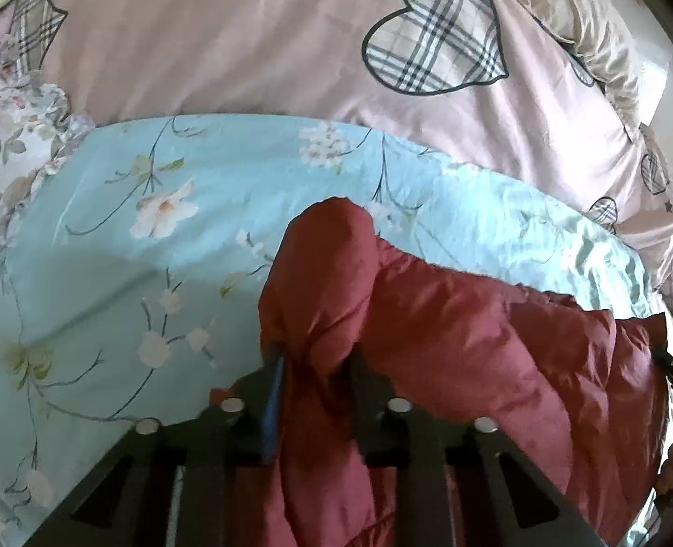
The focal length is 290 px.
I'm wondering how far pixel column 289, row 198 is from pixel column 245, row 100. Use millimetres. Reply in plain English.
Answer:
Between pixel column 245, row 100 and pixel column 289, row 198, the distance is 140 mm.
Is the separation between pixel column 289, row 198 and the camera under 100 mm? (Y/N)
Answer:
N
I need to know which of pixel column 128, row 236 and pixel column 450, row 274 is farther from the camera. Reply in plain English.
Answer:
Of pixel column 128, row 236 and pixel column 450, row 274, the more distant from the viewpoint is pixel column 128, row 236.
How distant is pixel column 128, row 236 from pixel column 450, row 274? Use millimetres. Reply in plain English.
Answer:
The 3D distance between pixel column 450, row 274 and pixel column 128, row 236 comes to 263 mm.
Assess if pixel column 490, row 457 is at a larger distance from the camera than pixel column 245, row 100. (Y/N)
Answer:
N
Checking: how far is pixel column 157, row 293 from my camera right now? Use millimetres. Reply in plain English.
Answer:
The depth of pixel column 157, row 293 is 204 mm.
